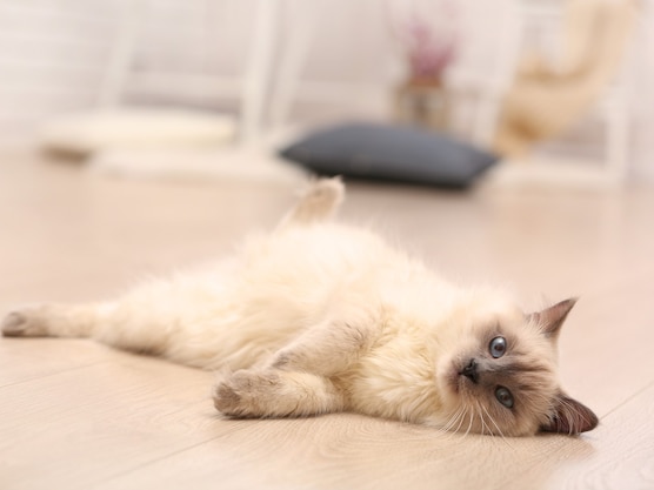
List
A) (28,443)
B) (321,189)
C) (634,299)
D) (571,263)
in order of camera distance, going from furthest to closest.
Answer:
(571,263)
(634,299)
(321,189)
(28,443)

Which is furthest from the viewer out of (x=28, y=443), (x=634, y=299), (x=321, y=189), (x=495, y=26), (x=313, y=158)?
(x=495, y=26)

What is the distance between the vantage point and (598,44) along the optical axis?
14.5 feet

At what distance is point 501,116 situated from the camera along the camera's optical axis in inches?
185

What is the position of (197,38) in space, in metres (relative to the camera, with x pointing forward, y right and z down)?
(5.60, -0.79, -1.26)

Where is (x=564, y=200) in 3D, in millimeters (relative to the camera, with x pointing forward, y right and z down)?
(3818, 979, -185)

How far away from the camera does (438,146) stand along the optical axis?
12.1ft

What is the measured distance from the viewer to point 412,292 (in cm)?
129

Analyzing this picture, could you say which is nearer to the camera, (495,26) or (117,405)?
(117,405)

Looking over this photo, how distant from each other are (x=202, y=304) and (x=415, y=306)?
0.33 meters

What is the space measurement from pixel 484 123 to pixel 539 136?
2.05 ft

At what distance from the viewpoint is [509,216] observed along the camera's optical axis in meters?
3.22

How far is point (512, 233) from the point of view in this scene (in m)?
2.87

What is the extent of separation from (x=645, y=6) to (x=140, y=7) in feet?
8.74

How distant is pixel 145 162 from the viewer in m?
3.65

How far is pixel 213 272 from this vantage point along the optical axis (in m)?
1.51

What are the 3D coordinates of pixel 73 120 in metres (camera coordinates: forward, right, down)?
(4.19, -1.15, -0.56)

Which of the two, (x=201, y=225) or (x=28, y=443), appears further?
(x=201, y=225)

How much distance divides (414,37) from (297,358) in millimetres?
4045

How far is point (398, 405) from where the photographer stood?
1.20m

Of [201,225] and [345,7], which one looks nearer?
[201,225]

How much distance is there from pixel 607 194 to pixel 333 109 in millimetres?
2198

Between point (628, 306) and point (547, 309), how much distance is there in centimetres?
83
